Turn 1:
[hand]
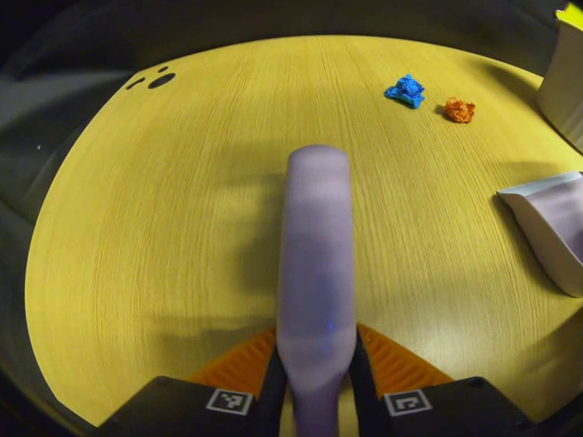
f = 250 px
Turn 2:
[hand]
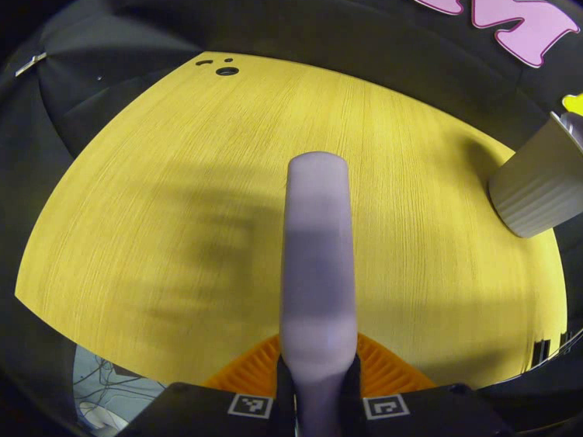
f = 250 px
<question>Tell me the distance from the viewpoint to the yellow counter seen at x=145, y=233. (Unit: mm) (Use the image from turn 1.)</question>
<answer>About 193 mm.</answer>
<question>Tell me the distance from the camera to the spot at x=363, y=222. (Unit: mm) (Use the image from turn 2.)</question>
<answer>About 312 mm.</answer>
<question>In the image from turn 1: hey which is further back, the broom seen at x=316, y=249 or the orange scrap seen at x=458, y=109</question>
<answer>The orange scrap.</answer>
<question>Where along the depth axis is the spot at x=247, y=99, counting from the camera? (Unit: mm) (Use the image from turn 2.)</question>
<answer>About 414 mm.</answer>
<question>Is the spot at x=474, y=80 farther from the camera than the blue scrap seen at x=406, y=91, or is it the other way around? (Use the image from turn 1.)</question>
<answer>The spot at x=474, y=80.</answer>
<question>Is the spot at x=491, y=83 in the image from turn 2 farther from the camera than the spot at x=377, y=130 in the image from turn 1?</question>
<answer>Yes.</answer>
